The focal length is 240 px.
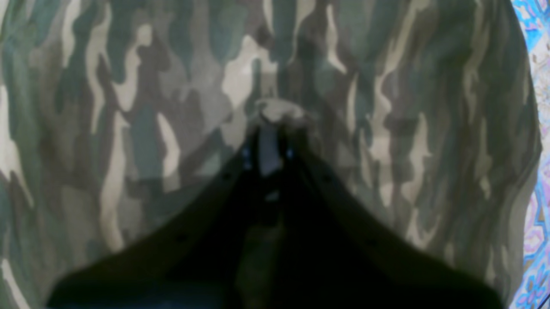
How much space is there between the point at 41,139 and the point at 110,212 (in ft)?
0.15

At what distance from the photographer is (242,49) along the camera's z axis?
11.9 cm

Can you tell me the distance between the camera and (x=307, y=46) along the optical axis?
0.12 meters

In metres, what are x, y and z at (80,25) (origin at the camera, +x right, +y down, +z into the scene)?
(-0.087, -0.058, 0.104)

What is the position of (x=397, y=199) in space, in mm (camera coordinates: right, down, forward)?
(73, 27, 140)

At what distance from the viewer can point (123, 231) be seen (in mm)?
117

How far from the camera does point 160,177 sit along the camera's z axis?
0.384 feet

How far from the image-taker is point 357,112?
0.432 feet

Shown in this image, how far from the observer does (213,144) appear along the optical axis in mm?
120

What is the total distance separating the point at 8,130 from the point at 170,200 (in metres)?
0.08

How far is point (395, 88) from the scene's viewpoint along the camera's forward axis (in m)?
0.13

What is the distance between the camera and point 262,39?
12.0cm

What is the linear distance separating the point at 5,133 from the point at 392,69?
19.5 cm

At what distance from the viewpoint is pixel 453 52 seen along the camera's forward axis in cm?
13.9

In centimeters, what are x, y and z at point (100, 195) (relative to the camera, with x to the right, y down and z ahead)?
(-8.5, 2.0, 11.4)

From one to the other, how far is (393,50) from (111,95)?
14.9cm

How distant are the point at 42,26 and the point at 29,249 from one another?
0.10 metres

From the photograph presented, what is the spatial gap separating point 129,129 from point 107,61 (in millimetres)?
33
